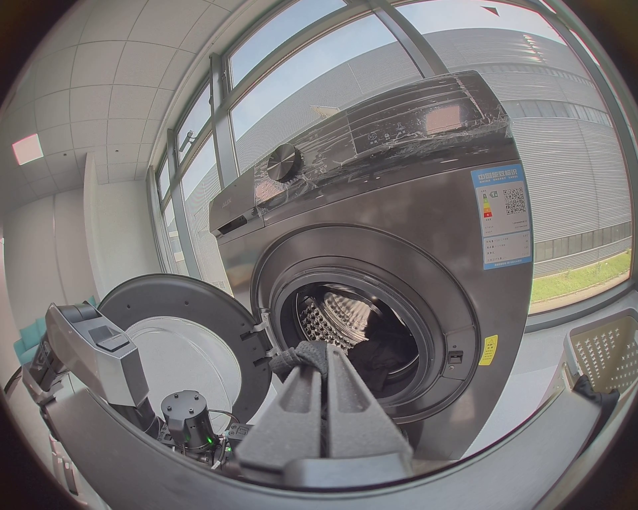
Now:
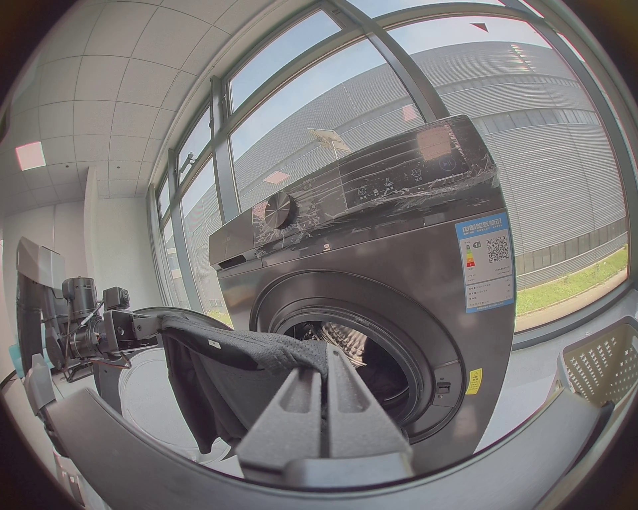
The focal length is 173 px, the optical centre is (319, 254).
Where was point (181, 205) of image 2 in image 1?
[181, 185]
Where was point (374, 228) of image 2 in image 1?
[385, 174]
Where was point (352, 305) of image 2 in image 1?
[360, 262]
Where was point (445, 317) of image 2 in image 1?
[461, 274]
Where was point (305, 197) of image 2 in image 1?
[310, 147]
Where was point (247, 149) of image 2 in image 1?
[248, 128]
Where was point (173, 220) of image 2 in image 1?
[173, 202]
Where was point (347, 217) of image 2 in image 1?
[356, 163]
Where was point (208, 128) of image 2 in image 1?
[207, 105]
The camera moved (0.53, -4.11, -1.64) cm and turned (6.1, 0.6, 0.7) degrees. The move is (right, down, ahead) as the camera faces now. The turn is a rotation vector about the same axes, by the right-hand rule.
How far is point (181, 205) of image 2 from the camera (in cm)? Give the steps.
In image 1: (181, 185)
Lens distortion: too large to triangulate
Estimated depth ≈ 206.1 cm
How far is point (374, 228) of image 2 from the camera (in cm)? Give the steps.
In image 1: (385, 174)
Lens distortion: too large to triangulate
Estimated depth ≈ 20.7 cm
